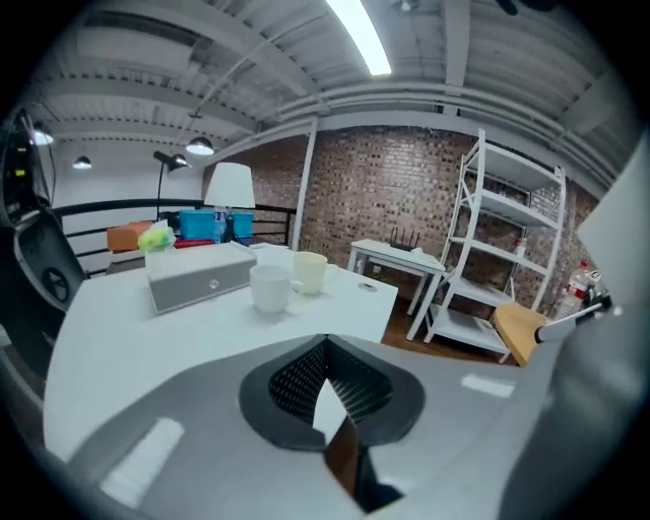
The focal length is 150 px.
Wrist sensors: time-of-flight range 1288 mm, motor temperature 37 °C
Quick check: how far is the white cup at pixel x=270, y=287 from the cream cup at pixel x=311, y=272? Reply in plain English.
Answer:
Estimated: 0.12 metres.
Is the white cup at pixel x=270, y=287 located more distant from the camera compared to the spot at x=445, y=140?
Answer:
no
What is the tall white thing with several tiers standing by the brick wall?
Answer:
A shelving unit
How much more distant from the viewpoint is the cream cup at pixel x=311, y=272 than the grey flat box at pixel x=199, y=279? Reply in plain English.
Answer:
0.11 metres farther.
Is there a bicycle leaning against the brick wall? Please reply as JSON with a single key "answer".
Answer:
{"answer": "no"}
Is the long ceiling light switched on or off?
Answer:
Switched on
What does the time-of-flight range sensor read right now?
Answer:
1288 mm
